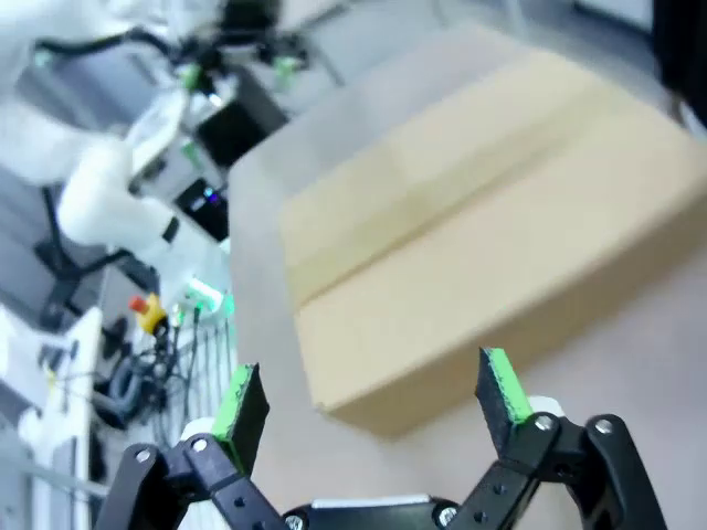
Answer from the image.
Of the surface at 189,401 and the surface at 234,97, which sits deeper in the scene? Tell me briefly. The more distant is the surface at 234,97.
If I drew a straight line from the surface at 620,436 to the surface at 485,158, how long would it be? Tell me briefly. About 0.265 m, straight-line.
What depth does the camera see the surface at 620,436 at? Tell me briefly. 0.082 m from the camera.
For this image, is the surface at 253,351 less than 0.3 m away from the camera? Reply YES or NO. NO
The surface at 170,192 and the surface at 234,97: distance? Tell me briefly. Looks like 1.627 m.
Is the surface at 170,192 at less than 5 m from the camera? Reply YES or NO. YES
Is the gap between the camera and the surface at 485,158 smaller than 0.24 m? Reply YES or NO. NO
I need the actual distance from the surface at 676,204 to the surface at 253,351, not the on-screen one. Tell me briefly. Best guess: 0.457 m.
